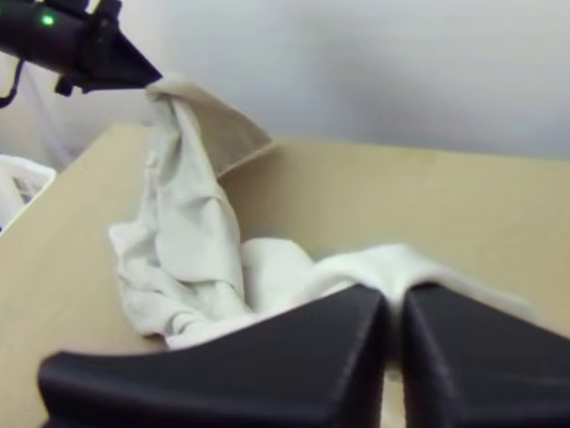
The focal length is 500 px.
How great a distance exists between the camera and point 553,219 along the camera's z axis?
37.8 centimetres

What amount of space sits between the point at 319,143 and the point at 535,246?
0.295 meters

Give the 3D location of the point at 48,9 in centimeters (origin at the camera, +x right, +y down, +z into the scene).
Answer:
(-23.1, -17.8, 40.3)

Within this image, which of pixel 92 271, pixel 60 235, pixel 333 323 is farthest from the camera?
pixel 60 235

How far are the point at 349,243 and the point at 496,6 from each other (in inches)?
10.46

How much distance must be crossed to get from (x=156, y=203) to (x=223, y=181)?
13.7 cm

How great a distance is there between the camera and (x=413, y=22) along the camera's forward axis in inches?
18.79

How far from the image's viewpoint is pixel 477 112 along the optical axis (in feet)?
1.661

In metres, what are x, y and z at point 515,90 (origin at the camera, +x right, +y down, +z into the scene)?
(0.234, -0.125, 0.462)

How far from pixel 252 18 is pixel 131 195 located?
28.1cm

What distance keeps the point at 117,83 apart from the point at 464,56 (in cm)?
35.3

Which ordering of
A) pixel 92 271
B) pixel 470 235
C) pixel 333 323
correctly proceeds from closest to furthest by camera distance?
pixel 333 323
pixel 470 235
pixel 92 271

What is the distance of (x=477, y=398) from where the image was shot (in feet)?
0.131

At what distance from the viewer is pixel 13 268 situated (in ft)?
2.087

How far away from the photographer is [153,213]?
1.558ft

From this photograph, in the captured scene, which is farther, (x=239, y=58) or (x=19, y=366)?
(x=239, y=58)

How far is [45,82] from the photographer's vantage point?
3.446 ft

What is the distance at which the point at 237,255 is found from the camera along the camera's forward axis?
0.406m

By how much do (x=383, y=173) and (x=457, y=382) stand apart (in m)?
0.470

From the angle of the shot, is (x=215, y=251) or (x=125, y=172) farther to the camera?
(x=125, y=172)

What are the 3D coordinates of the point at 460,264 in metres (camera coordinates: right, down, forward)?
(0.139, 0.042, 0.385)

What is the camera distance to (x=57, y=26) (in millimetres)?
406

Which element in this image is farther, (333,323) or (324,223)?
(324,223)
